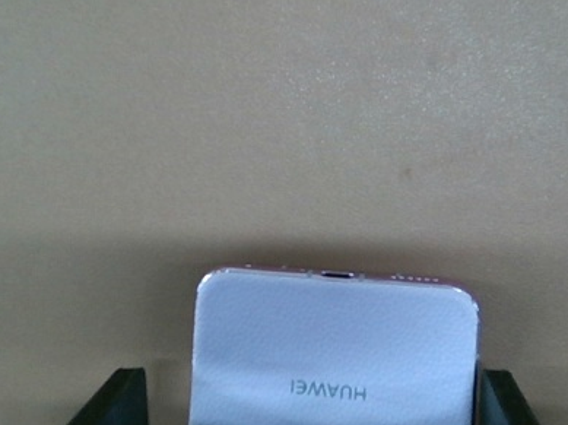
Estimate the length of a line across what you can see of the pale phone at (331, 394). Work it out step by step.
Actual size ≈ 7.2 cm
Endpoints: (192, 387), (471, 403)
Apparent size = √((471 − 192)² + (403 − 387)²) = 279 px
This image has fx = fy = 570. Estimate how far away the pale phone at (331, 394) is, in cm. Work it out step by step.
Distance = focal length × actual size / apparent size = 570 × 7.2 / 279 = 14.7 cm
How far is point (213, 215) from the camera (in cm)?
16.3
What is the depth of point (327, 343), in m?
0.15
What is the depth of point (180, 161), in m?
0.16
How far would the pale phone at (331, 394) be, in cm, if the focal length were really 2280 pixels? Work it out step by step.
Distance = focal length × actual size / apparent size = 2280 × 7.2 / 279 = 58.8 cm
